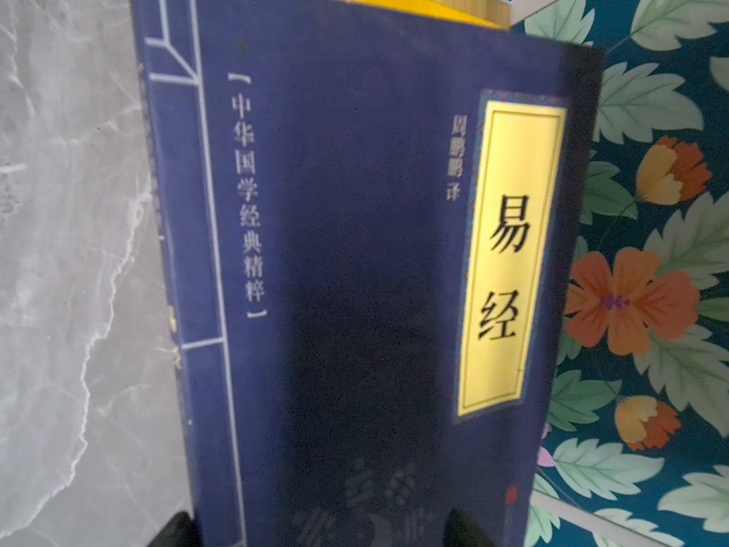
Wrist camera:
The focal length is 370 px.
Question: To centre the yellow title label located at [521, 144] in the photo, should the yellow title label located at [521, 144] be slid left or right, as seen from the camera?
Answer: left

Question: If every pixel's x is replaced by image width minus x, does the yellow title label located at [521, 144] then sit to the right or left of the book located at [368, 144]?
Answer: left

